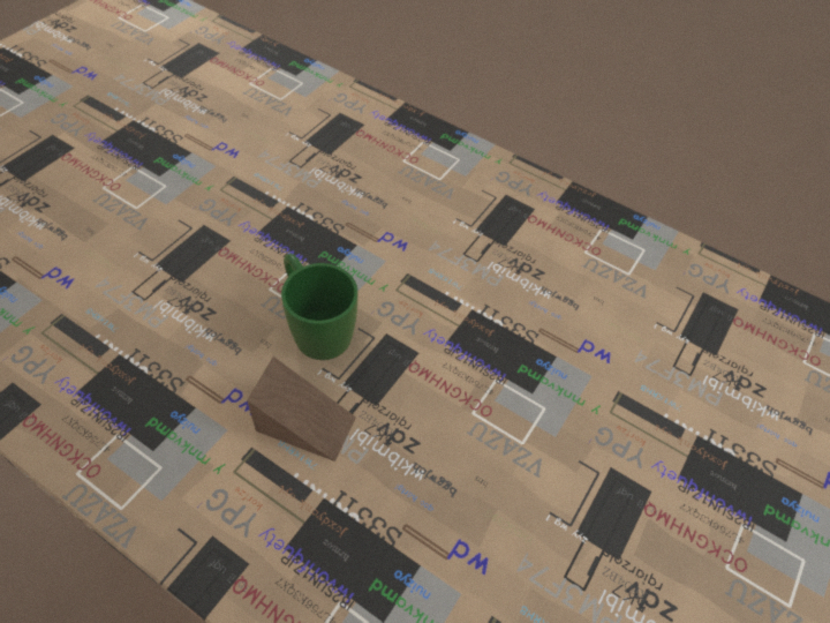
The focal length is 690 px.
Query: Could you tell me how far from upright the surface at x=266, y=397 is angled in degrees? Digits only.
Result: 54
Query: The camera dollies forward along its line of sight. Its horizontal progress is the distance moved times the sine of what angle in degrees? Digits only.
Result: 36
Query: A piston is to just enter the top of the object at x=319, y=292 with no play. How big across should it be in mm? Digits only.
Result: 66
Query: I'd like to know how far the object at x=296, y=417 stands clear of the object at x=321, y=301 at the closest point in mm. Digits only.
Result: 37
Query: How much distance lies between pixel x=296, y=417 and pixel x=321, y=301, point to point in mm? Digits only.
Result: 140
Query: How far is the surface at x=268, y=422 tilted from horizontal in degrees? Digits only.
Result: 89
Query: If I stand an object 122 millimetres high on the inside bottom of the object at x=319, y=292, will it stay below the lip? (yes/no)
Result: No
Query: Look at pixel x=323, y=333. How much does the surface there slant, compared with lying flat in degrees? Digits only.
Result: 87
